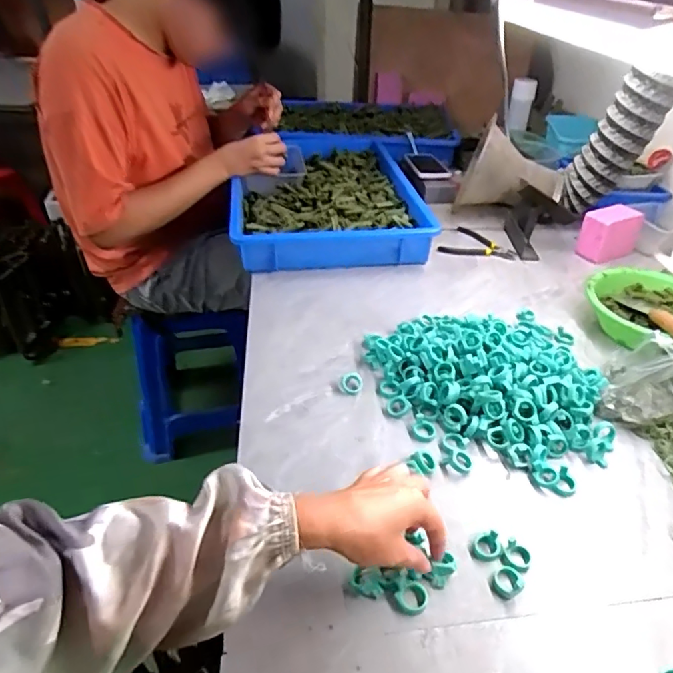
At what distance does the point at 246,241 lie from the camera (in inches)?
36.06

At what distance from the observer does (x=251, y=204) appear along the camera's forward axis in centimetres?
113.5

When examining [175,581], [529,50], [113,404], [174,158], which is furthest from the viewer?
[113,404]

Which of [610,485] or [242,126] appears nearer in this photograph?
[610,485]

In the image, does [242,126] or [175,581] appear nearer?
[175,581]

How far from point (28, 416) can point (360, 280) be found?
1416 mm

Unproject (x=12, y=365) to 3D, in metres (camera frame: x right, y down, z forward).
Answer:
(-1.123, 0.098, 1.947)

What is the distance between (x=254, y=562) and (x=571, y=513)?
1.167 ft

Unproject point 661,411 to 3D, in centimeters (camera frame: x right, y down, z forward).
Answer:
(40.6, 9.3, 63.5)

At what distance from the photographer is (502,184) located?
1118 mm

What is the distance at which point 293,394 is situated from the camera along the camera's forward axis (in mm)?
704

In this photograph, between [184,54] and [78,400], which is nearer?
[184,54]

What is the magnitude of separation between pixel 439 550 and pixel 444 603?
4.5 cm

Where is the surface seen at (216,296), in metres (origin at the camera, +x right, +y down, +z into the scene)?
(-0.267, -0.093, 1.222)

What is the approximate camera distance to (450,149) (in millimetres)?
1396

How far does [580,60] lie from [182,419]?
1519 millimetres

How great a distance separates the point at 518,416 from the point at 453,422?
3.09 inches

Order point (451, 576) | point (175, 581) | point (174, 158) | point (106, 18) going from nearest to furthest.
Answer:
point (175, 581) → point (451, 576) → point (106, 18) → point (174, 158)

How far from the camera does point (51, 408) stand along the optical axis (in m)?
1.839

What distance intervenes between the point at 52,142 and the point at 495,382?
873 mm

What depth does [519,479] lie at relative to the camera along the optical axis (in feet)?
1.956

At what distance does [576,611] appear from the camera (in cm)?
47.6

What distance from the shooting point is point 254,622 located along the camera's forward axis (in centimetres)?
46.5
